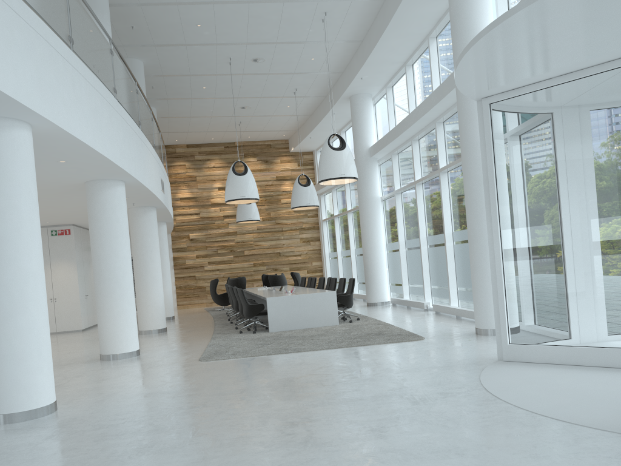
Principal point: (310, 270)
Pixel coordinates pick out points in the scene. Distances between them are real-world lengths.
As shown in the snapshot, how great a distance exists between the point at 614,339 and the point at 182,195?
18747 mm

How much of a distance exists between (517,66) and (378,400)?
11.7ft

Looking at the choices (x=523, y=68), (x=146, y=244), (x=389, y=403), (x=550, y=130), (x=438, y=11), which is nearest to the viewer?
(x=389, y=403)

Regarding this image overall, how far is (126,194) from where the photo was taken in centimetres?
1101

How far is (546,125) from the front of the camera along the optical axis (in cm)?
592

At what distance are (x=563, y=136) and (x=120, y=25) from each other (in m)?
9.45

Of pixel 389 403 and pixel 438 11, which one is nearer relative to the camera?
pixel 389 403

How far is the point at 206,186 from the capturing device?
22080 mm

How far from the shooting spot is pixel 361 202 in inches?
616

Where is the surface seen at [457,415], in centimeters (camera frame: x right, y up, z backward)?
(121, -119, -443)

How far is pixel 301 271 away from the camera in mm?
22716

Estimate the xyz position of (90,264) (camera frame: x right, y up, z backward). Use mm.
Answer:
(-6941, 190, -16979)

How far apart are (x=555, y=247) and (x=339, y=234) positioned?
15.3 m

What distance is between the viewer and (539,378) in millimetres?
5385

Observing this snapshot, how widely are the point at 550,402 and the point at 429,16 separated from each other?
890 cm

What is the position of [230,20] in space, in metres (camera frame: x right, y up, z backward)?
(-1.72, 5.34, -11.53)

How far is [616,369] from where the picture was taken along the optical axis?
18.1ft

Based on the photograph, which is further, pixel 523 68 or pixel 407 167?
pixel 407 167

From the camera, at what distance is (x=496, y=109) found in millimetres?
6289

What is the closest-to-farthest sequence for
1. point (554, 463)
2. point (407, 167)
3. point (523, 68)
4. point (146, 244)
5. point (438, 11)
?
1. point (554, 463)
2. point (523, 68)
3. point (438, 11)
4. point (146, 244)
5. point (407, 167)

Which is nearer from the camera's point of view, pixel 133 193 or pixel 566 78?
pixel 566 78

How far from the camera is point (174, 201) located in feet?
71.9

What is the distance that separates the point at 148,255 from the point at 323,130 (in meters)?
9.08
